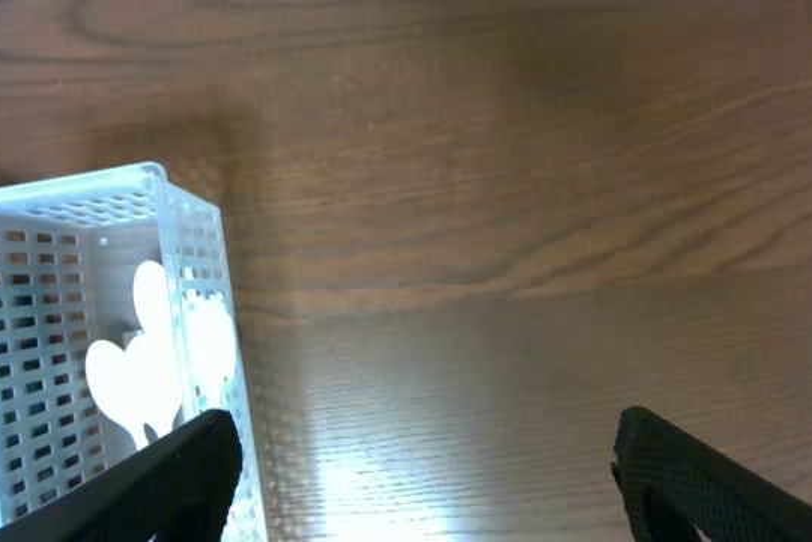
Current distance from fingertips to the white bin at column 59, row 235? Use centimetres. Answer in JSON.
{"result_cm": 34.5}
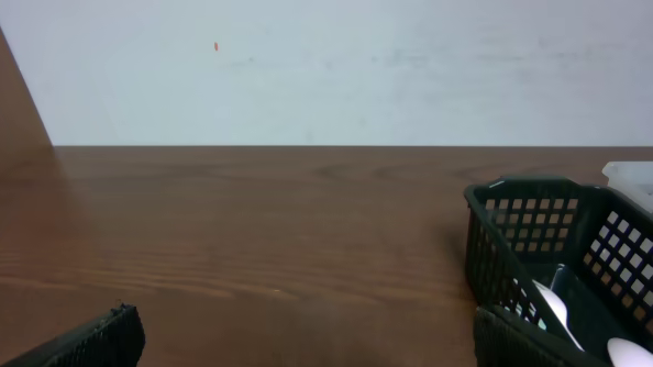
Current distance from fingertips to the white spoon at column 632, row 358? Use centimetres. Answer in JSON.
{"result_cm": 28.4}
